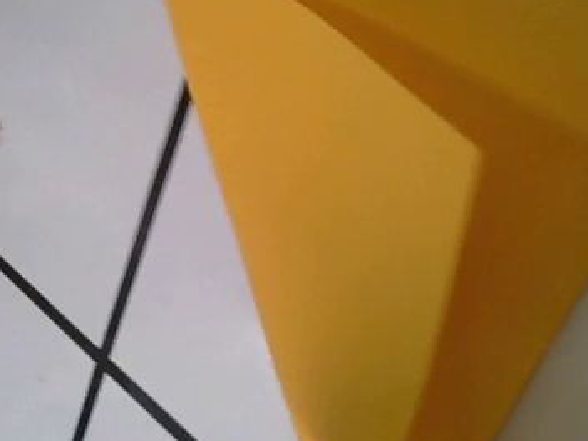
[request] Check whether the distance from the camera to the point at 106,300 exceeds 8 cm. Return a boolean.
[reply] true
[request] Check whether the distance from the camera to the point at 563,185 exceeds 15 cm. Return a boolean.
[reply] false
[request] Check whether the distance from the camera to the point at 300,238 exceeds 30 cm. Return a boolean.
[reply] false
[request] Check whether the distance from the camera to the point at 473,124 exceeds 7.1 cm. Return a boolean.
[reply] true
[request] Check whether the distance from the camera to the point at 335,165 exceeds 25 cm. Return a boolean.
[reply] false
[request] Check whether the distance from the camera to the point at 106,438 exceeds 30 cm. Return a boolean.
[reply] false
